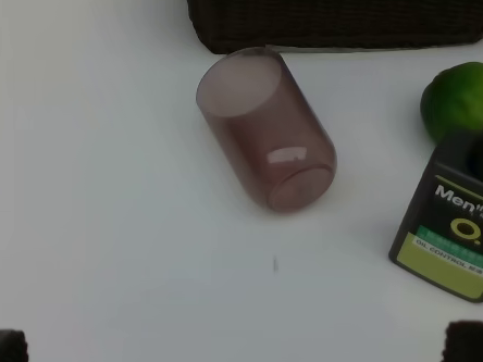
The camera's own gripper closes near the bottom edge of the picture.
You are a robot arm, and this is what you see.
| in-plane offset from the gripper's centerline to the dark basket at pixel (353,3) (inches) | 3.9 to the right and 0.3 up |
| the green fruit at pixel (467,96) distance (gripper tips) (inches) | 14.5 |
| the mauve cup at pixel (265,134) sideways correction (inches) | 1.1 to the right |
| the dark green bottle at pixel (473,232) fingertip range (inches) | 10.4 |
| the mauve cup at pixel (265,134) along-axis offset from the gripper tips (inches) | 11.2 |
